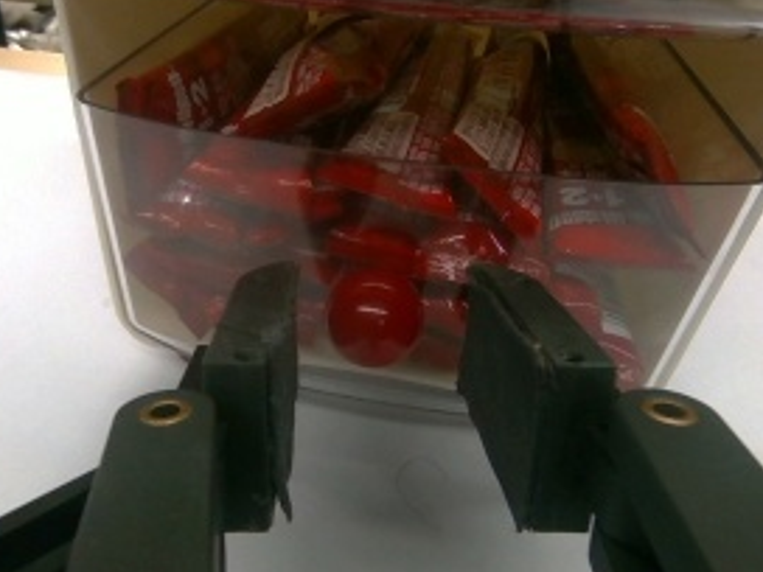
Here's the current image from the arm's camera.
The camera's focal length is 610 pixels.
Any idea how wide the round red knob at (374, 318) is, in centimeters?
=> Around 1.6 centimeters, I'd say.
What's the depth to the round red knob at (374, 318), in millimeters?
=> 101 millimeters or so.
